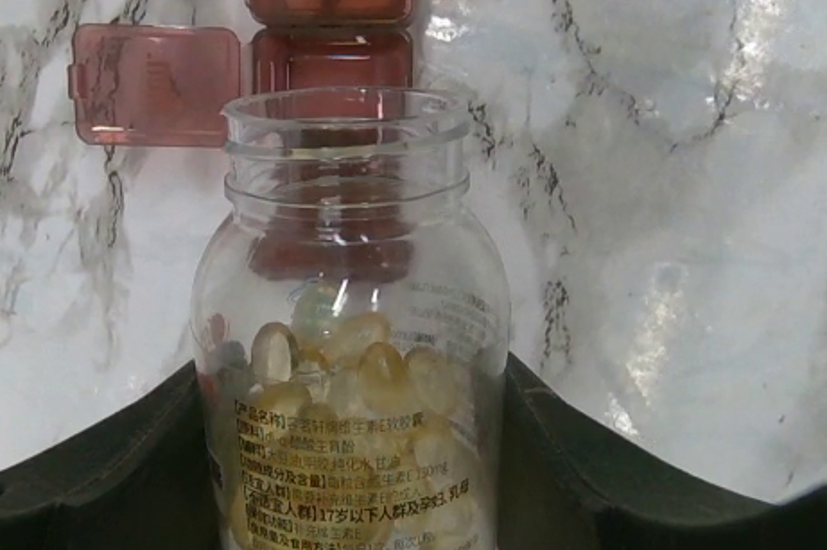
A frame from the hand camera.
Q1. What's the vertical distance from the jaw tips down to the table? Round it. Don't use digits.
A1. four centimetres

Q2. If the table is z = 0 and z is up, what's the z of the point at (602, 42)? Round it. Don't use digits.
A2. zero centimetres

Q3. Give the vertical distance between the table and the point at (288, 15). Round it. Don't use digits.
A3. two centimetres

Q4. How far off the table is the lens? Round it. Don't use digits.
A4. nineteen centimetres

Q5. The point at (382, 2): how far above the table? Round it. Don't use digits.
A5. two centimetres

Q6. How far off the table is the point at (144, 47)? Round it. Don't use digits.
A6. three centimetres

